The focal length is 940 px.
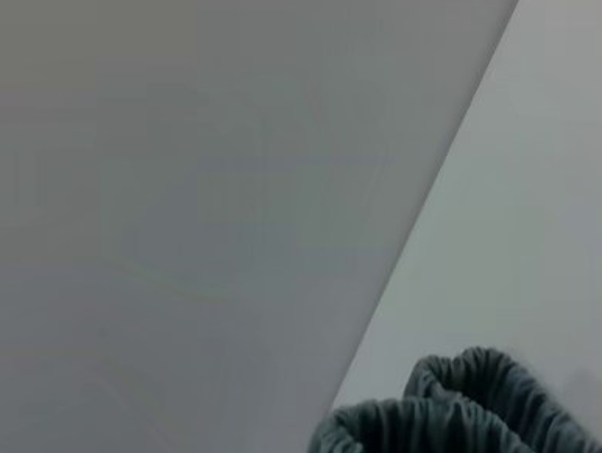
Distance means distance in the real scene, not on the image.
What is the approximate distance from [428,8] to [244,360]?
176mm

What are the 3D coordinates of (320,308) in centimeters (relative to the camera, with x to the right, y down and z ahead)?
(0.9, 3.8, 43.6)

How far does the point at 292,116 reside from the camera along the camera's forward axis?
0.402 metres

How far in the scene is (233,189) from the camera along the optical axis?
40.4cm

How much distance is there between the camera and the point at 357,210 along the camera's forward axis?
0.425 m

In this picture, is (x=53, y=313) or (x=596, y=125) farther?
(x=53, y=313)

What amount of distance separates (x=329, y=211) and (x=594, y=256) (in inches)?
6.10

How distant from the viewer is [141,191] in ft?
1.282

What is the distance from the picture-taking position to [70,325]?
400 mm

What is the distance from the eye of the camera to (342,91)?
40.5 cm

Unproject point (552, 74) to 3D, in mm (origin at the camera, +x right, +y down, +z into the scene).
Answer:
(92, -55, 345)

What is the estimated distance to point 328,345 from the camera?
0.442m

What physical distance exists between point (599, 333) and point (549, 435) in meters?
0.033

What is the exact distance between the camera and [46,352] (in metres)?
0.400

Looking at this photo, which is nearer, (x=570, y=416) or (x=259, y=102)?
(x=570, y=416)

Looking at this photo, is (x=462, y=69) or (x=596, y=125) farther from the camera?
(x=462, y=69)

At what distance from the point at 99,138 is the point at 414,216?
0.474ft

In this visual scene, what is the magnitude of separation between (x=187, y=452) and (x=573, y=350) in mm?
216

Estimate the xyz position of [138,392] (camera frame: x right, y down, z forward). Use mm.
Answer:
(-72, 74, 421)

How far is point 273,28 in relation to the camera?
38.7cm
